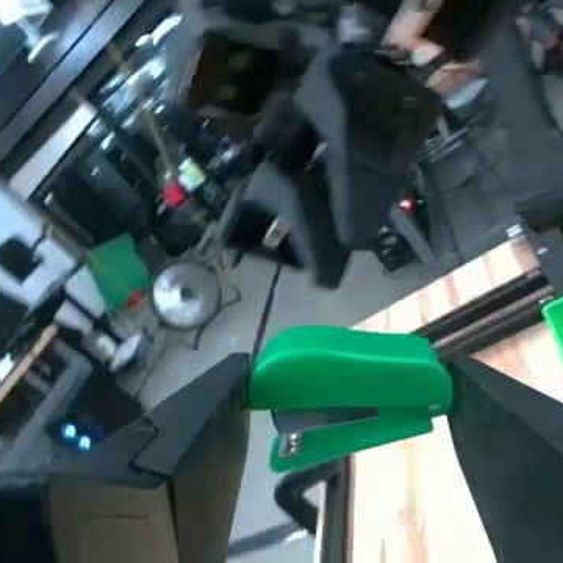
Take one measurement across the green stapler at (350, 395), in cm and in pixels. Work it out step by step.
True span ≈ 2.4 cm
Edges: (331, 326), (366, 448)
Span in the image = sqrt((366 - 331)^2 + (448 - 326)^2) = 127 px
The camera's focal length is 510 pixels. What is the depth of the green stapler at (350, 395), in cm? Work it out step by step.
Distance = focal length * true span / span in the image = 510 * 2.4 / 127 = 9.6 cm
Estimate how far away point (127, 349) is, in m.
4.146
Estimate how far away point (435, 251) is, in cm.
223.8
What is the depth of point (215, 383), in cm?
8.8
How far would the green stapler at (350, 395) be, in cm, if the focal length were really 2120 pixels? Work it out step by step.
Distance = focal length * true span / span in the image = 2120 * 2.4 / 127 = 40.1 cm
